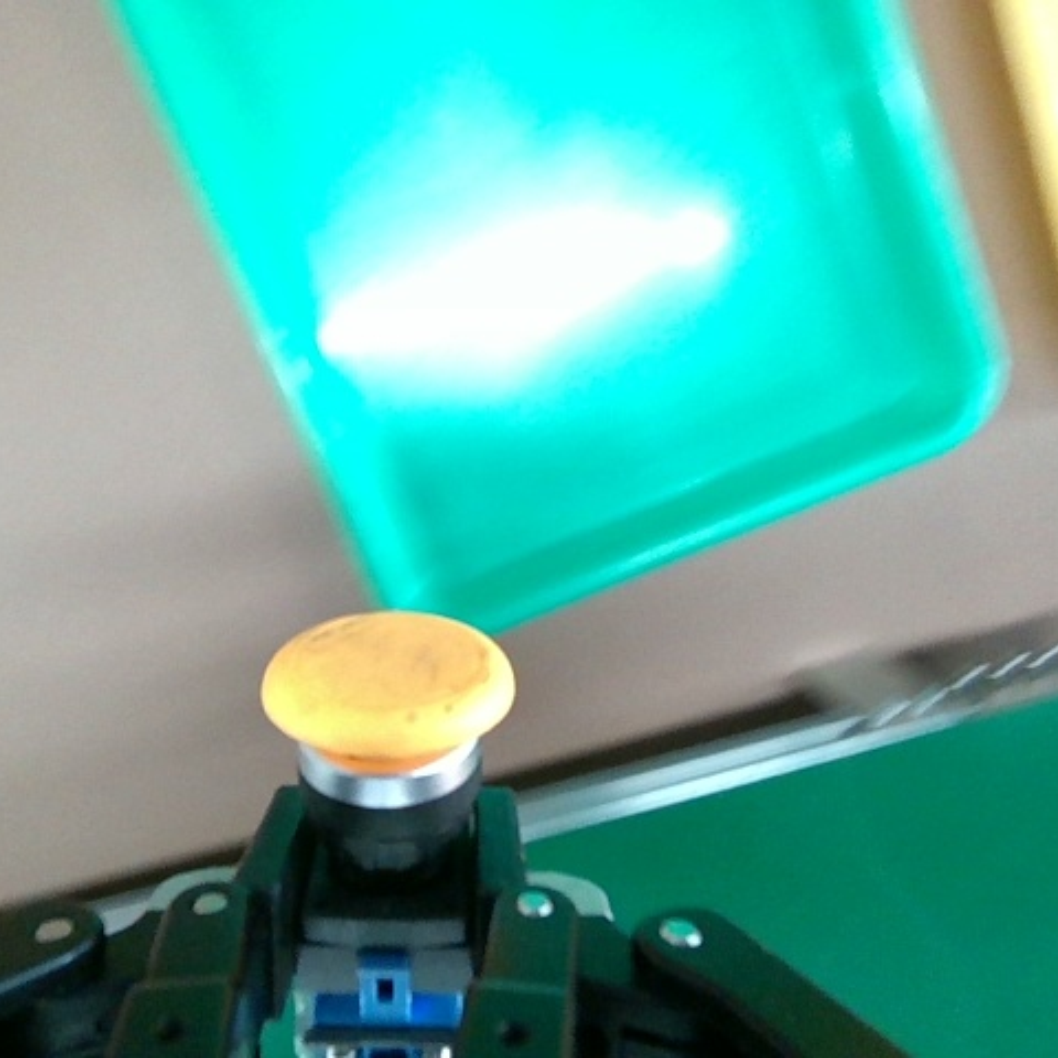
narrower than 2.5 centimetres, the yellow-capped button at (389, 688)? No.
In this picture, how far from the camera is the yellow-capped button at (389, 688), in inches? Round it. 5 inches.
